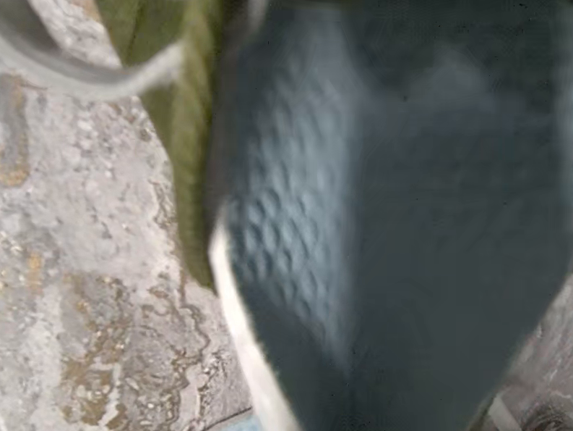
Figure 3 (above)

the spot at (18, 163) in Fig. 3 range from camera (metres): 0.13
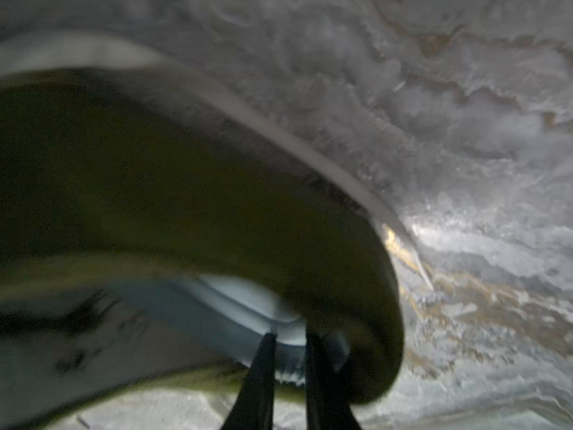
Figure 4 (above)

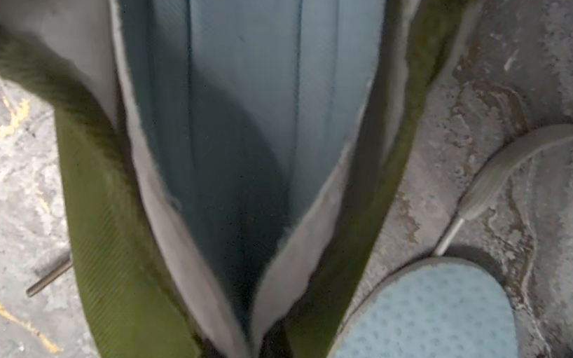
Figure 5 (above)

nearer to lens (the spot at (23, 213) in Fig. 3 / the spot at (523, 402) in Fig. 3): spot at (23, 213) in Fig. 3
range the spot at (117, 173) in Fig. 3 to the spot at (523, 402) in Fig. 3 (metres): 0.23
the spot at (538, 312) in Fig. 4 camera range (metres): 0.12
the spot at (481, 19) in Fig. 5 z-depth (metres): 0.16
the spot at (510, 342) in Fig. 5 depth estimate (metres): 0.20
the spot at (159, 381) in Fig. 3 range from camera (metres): 0.17
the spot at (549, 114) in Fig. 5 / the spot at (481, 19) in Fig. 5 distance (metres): 0.05
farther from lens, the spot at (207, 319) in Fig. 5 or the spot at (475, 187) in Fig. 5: spot at (475, 187) in Fig. 5
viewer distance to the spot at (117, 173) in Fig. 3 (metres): 0.14
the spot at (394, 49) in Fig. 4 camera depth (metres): 0.09
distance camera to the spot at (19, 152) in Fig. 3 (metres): 0.13
